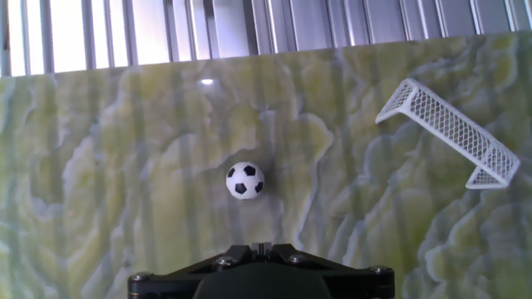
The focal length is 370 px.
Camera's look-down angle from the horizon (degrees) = 82
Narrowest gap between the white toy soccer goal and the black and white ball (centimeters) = 12
